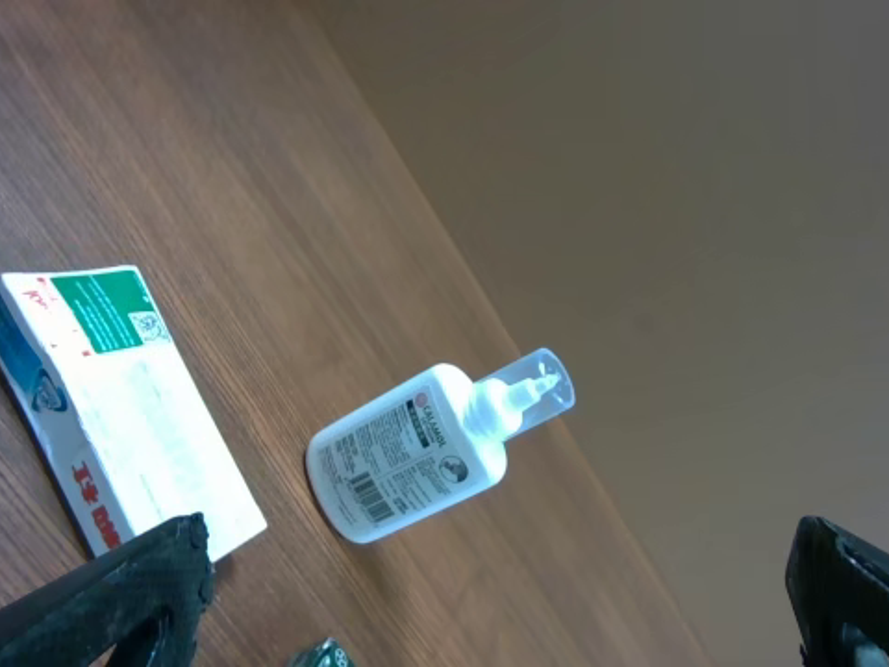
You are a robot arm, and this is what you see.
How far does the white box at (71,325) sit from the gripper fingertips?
0.193 meters
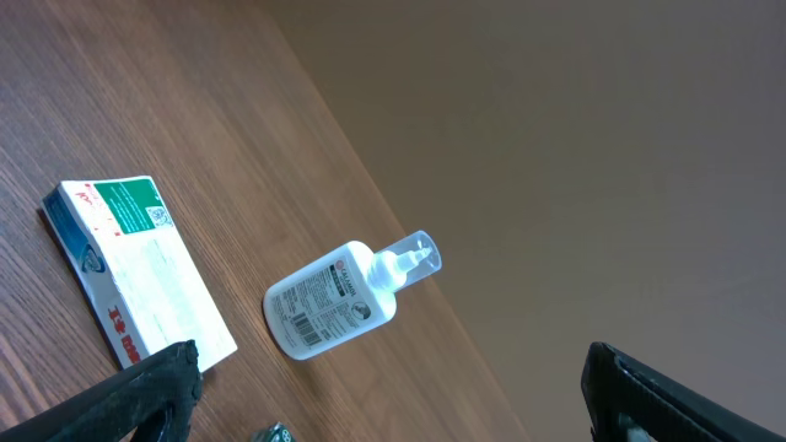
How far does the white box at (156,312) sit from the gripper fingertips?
0.168 meters
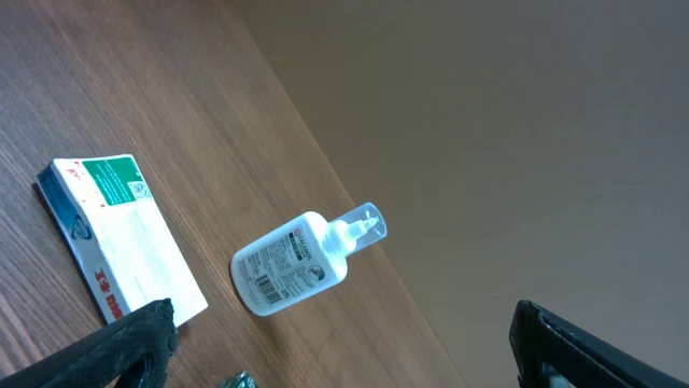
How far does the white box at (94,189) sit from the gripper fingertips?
0.193 meters
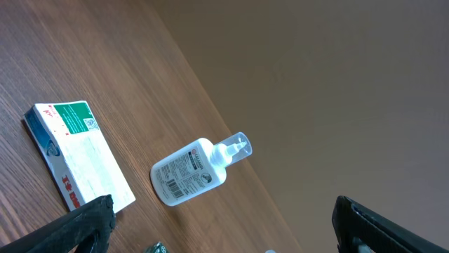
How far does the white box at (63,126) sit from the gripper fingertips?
0.192 meters
